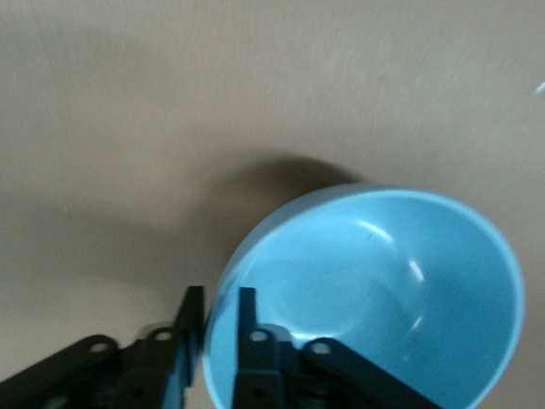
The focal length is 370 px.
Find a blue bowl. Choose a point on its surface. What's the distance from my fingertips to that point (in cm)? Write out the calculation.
Where the fingertips would meet: pixel (220, 324), depth ≈ 16.4 cm
Blue bowl: pixel (402, 275), depth ≈ 18.4 cm
Ahead = object depth - fingertip depth = 18.4 - 16.4 = 2.0 cm
Right of the fingertips ≈ 9.0 cm
Down from the fingertips ≈ -1.7 cm
Total distance = √(ahead² + right² + down²) = √(2.0² + 9.0² + (-1.7)²) = 9.4 cm
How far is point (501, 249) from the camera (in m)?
0.149
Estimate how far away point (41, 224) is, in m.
0.166
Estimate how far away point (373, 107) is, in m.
0.167
